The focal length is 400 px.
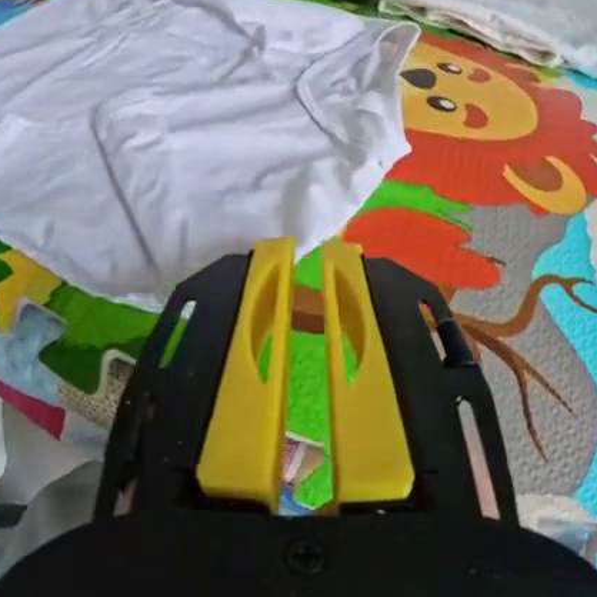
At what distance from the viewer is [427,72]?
492mm

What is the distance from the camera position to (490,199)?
349 mm

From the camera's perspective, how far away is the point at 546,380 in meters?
0.257

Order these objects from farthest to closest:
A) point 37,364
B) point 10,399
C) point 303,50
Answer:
point 303,50 > point 10,399 > point 37,364

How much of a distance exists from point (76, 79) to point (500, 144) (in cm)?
53.5

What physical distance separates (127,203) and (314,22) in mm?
398

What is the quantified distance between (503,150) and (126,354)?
0.422 m

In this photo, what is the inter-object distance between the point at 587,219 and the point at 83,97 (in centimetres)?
58.0

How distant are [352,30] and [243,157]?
319 mm

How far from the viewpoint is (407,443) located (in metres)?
0.068

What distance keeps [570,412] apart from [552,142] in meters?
0.346

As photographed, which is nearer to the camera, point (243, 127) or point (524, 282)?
point (524, 282)

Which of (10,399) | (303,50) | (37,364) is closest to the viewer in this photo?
(37,364)

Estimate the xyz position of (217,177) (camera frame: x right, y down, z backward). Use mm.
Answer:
(-71, -103, -334)

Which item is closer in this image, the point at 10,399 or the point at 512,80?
the point at 10,399

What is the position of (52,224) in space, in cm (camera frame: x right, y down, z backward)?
(-20.7, -5.6, -29.8)

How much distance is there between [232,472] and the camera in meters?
0.065

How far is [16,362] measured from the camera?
290 millimetres

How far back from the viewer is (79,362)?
0.849 feet

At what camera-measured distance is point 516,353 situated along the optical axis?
0.266m

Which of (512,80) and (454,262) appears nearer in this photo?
(454,262)

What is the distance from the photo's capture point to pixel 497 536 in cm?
5.0

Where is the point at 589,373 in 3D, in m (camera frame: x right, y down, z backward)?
(0.220, 0.063, -0.259)
